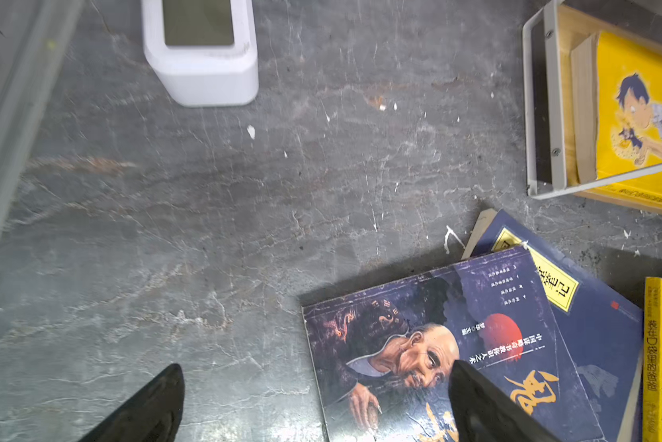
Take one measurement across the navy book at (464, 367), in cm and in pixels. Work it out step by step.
Physical span ≈ 21.2 cm
Endpoints: (322, 409), (562, 340)
Span in pixels = √((562 − 322)² + (409 − 340)²) = 250 px
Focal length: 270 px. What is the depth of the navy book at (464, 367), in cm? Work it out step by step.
Distance = focal length × physical span ÷ span in pixels = 270 × 21.2 ÷ 250 = 22.9 cm
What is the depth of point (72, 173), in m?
0.198
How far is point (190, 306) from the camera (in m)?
0.202
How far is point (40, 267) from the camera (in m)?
0.185
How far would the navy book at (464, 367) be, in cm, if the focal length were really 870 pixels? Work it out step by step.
Distance = focal length × physical span ÷ span in pixels = 870 × 21.2 ÷ 250 = 73.8 cm
